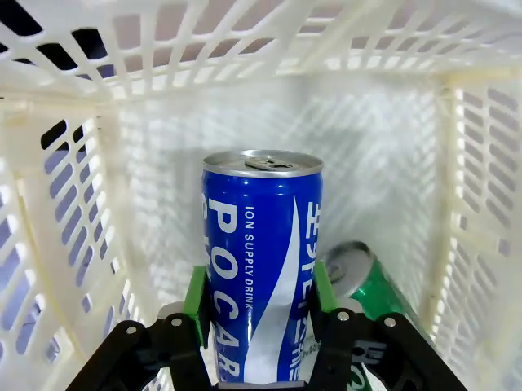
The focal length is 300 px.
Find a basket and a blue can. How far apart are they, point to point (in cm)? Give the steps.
Basket: pixel (395, 90), depth ~ 17.2 cm
Blue can: pixel (262, 195), depth ~ 10.4 cm
Difference across the image ~ 11.4 cm
Depth difference = 17.2 - 10.4 = 6.8 cm
Distance = sqrt(difference across the image**2 + depth difference**2) = sqrt(11.4**2 + 6.8**2) = 13.3 cm
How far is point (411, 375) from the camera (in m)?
0.073
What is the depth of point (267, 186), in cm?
10.3
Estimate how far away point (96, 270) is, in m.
0.143
